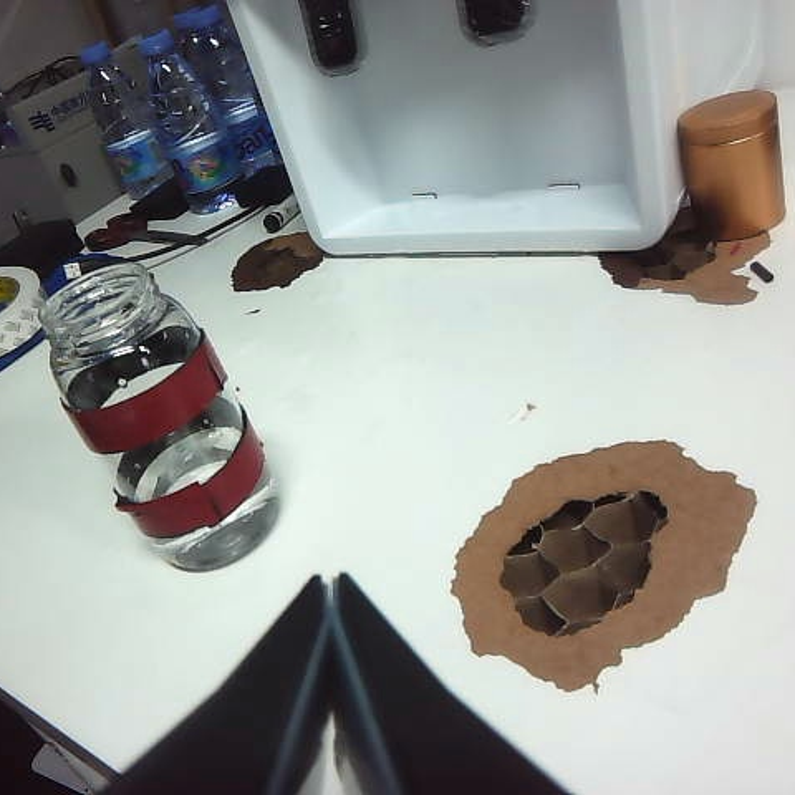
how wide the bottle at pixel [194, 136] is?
6 cm

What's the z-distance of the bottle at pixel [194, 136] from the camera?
72 cm

